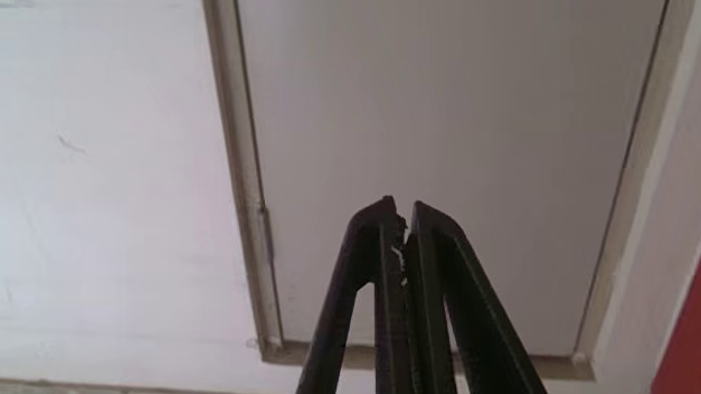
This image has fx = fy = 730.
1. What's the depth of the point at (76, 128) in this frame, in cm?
98.1 centimeters
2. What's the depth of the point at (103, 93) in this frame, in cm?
94.8 centimeters
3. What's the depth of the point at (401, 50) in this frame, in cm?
91.7 centimeters
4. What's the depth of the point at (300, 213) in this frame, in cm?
108.2 centimeters
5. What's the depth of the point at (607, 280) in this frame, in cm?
110.1 centimeters
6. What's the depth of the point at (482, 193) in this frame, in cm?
103.0 centimeters
